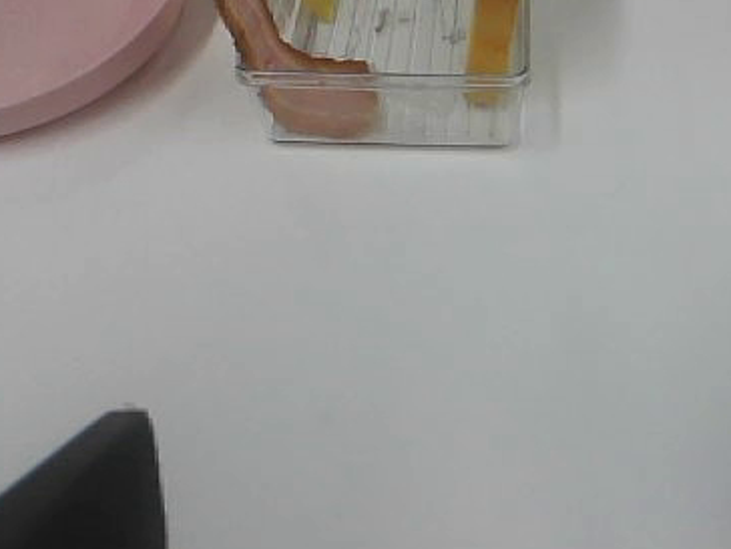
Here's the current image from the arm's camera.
Can you estimate how far point (424,33) is from point (49,17)? I need it in cm. Format: JSON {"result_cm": 19.8}
Compute the norm of the vector from point (633,316) to point (681,541). I need it in cm. Format: JSON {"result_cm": 9.4}
What's the distance to point (49,17) from the camera position? I need it in cm. Format: JSON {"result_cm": 54.1}
distance from camera to point (326,131)? I need it in cm. Format: JSON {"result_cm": 47.2}
Checking: how far is point (308,413) from my camera right now? I need it in cm. Format: JSON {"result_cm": 39.7}
